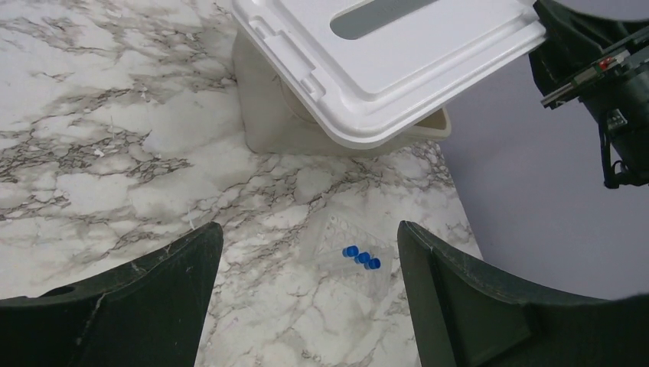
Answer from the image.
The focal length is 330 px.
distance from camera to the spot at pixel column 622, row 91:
31.7 centimetres
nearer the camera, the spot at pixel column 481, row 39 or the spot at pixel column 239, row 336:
the spot at pixel column 481, row 39
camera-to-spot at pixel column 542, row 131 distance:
62.6 centimetres
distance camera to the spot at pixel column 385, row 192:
58.0 centimetres
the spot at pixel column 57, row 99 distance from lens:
32.2 centimetres
